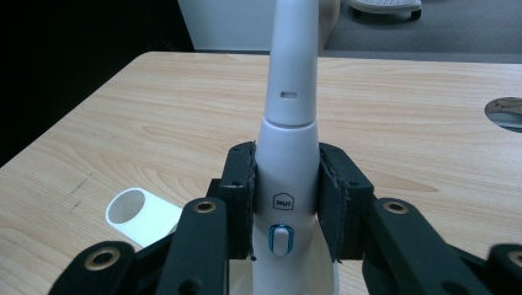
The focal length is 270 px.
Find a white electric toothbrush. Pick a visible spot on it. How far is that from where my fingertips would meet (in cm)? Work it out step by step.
Where the fingertips would meet: at (281, 162), depth ≈ 11.2 cm
White electric toothbrush: at (287, 146), depth ≈ 8.3 cm
Ahead = object depth - fingertip depth = 8.3 - 11.2 = -2.9 cm
Right of the fingertips ≈ -0.1 cm
Down from the fingertips ≈ -0.7 cm
Distance = √(ahead² + right² + down²) = √((-2.9)² + (-0.1)² + (-0.7)²) = 3.0 cm
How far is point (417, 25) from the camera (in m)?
1.418
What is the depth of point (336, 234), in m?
0.077
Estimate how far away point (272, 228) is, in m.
0.090
